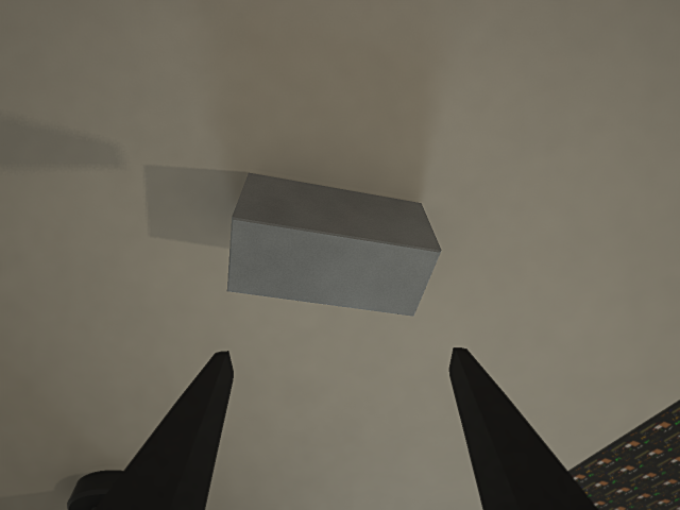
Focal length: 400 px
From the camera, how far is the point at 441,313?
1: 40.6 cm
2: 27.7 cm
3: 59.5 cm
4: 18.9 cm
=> 2
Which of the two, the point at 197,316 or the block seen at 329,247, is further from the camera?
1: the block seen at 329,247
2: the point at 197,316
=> 2
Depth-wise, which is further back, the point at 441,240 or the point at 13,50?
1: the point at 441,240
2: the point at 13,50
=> 1
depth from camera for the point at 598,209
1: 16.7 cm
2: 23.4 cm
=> 2
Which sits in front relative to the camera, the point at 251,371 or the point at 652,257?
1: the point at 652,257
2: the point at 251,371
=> 1
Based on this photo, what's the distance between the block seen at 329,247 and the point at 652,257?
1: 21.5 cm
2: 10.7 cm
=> 1
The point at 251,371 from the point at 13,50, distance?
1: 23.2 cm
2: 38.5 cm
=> 1
